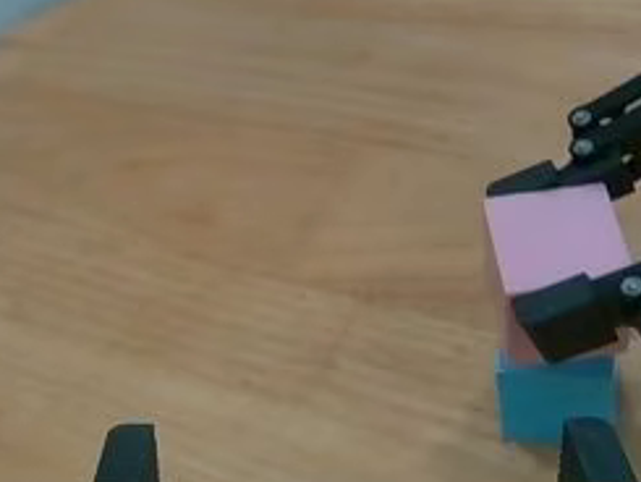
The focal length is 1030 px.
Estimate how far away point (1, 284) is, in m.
0.38
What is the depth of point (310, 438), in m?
0.30
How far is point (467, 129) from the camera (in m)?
0.39
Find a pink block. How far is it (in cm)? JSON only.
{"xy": [548, 237], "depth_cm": 24.3}
